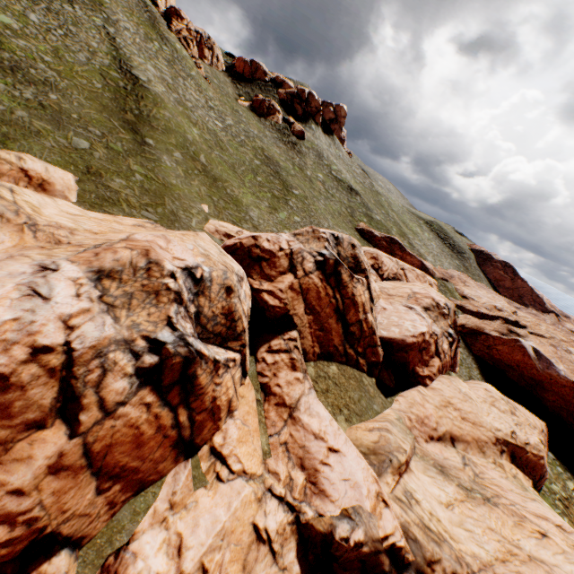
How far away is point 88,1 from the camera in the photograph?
34.4m

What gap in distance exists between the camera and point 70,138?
22359 mm

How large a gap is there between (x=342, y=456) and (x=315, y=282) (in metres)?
12.1

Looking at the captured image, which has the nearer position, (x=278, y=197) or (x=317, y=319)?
(x=317, y=319)

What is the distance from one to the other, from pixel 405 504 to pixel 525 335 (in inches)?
1495

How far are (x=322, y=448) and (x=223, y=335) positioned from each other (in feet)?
28.5

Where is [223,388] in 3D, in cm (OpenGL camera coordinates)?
(-321, -517, -1458)

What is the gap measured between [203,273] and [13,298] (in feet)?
22.5

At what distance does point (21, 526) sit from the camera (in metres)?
8.18

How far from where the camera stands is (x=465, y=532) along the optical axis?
16.8 metres

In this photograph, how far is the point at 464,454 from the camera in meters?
23.2

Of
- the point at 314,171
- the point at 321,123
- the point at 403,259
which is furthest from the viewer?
the point at 321,123

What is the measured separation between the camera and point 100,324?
10227mm

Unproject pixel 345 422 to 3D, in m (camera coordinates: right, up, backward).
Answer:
(4.18, -9.66, -20.41)

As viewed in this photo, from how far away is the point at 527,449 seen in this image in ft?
84.4

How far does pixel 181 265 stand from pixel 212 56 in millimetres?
61844

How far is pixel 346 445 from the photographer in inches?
678

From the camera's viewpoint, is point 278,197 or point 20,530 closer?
point 20,530

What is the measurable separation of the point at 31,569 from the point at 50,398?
5289 mm

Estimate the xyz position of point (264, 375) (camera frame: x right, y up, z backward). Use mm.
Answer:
(-1523, -5882, -19109)

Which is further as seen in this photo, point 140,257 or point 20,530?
point 140,257

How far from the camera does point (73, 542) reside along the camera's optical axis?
380 inches

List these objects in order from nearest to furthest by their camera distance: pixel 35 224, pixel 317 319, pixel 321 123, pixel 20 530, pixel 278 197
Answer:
1. pixel 20 530
2. pixel 35 224
3. pixel 317 319
4. pixel 278 197
5. pixel 321 123
